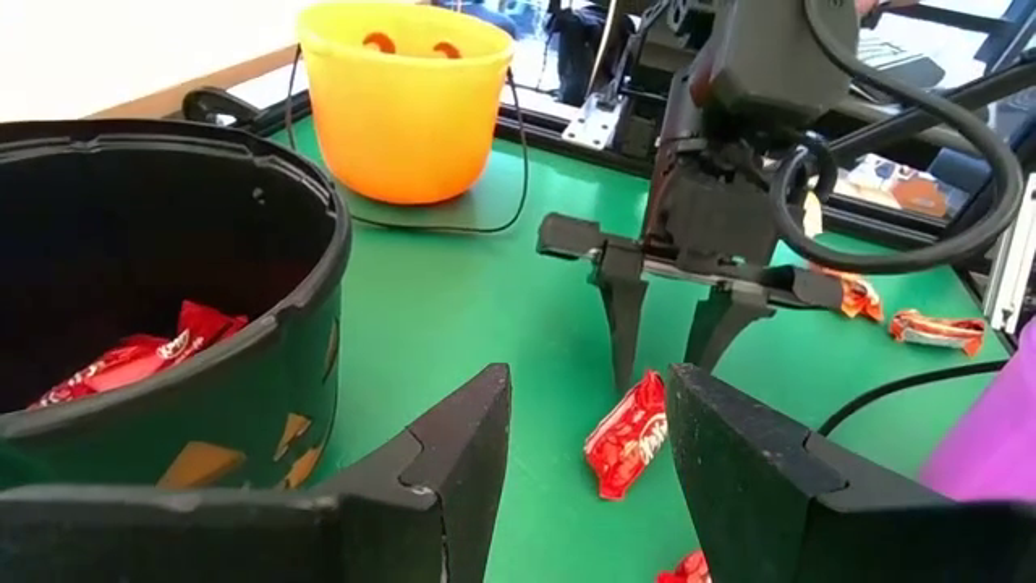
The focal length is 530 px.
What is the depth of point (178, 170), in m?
0.248
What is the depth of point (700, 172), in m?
0.287
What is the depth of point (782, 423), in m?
0.075
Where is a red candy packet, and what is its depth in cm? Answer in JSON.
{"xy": [627, 438], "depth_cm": 29.0}
